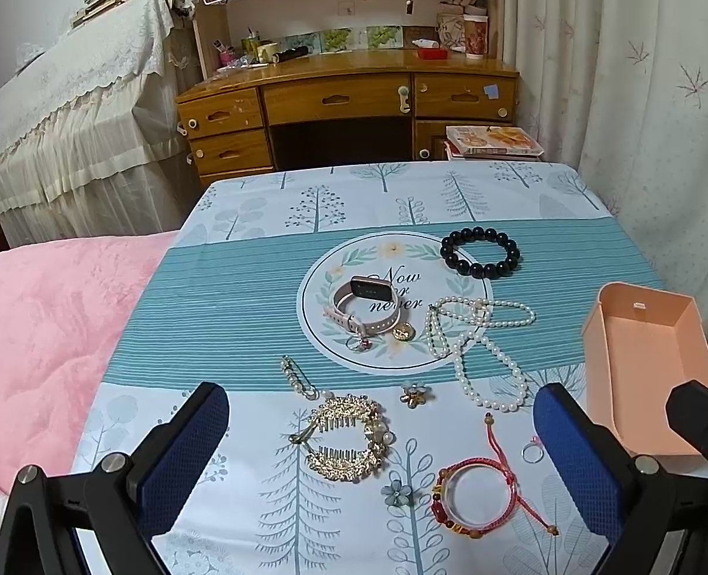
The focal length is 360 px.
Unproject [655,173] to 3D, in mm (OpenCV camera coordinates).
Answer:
(459, -177, 390)

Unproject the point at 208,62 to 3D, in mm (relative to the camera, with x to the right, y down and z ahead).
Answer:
(-621, -927, 1202)

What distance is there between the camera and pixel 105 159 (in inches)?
44.19

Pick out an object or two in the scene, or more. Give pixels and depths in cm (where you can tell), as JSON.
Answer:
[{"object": "small ring", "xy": [533, 451]}, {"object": "pink watch", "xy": [366, 304], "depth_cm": 36.7}, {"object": "pink bedspread", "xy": [16, 332]}, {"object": "black bead bracelet", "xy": [480, 253]}, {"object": "red cord bracelet", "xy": [474, 494]}, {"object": "empty peach tray", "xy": [644, 356], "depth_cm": 26.7}]

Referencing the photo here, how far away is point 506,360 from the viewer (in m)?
0.29

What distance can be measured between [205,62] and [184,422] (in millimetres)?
1563

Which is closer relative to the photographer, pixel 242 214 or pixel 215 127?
pixel 242 214

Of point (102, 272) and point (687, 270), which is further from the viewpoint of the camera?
point (102, 272)

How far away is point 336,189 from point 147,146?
3.311 ft

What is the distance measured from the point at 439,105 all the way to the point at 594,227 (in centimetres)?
78.5

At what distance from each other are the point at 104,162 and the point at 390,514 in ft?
5.00

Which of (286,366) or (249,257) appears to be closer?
(286,366)

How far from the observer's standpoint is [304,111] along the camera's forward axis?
3.577 feet

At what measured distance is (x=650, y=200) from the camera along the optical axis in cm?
41.7

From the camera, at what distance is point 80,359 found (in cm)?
51.8

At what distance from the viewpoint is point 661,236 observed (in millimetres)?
424

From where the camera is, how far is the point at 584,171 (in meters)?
0.65

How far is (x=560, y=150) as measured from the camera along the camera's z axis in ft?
2.69
